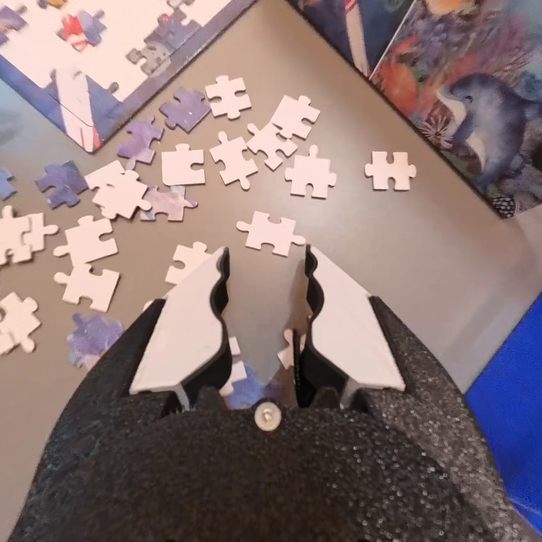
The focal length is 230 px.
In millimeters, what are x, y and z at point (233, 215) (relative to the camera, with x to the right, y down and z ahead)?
(-28, -41, 168)

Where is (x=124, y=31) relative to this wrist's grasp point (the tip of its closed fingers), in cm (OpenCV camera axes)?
(-12.1, -18.4, 3.6)

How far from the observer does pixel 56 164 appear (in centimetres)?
17.0

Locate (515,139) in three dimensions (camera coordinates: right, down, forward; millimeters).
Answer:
(153, -83, 142)

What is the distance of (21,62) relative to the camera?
0.599 feet

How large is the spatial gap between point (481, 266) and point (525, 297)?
3.6 cm

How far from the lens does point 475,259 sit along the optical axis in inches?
6.54

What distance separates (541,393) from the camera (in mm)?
117

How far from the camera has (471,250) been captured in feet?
0.548

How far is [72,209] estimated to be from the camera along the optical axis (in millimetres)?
166

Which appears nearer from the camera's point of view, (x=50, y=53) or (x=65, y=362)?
(x=65, y=362)

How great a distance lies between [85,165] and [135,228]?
64mm

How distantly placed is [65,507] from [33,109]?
262 mm

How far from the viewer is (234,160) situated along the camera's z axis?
0.173 m

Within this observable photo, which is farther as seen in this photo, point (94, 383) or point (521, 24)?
point (521, 24)

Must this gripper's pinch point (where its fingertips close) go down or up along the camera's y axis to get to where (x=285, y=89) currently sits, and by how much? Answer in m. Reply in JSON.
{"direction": "up", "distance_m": 0.132}

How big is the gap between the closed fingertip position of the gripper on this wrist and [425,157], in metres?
0.144

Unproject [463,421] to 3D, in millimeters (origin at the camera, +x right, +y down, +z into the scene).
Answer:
(46, 36, 54)

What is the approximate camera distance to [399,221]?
0.556ft

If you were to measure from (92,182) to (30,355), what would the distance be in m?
0.126

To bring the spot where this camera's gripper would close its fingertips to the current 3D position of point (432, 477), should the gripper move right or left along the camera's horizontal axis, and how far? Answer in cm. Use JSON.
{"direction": "right", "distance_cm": 3.1}

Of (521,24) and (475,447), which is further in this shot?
(521,24)

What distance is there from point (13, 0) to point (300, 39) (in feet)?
0.798

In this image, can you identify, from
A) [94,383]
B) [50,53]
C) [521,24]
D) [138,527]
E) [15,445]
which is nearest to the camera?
[138,527]

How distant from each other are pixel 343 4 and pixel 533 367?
0.273m

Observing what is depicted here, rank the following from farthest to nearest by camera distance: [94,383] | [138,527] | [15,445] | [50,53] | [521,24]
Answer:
[50,53] > [15,445] > [521,24] > [94,383] > [138,527]

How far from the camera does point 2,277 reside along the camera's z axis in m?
0.157
